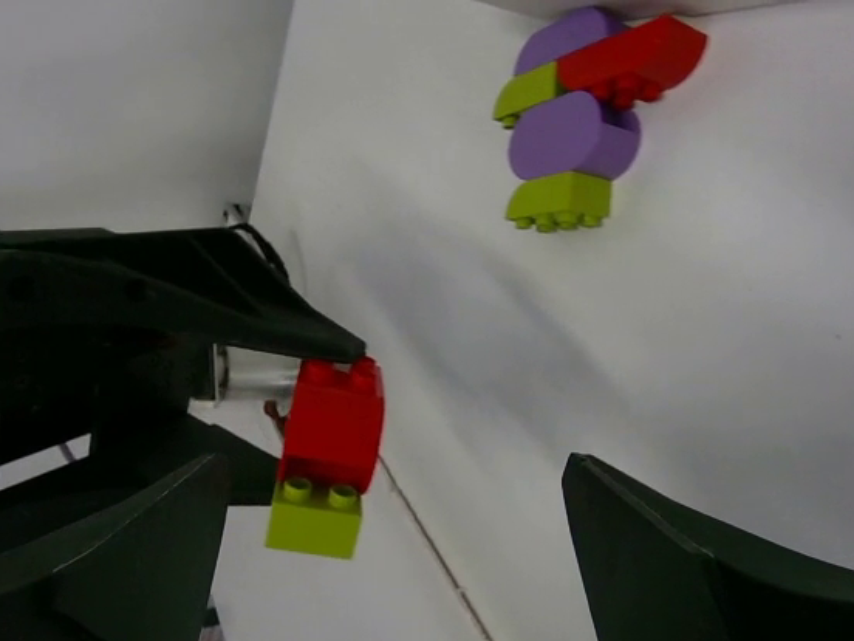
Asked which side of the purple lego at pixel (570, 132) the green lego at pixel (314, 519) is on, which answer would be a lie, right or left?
right
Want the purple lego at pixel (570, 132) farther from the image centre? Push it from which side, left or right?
left
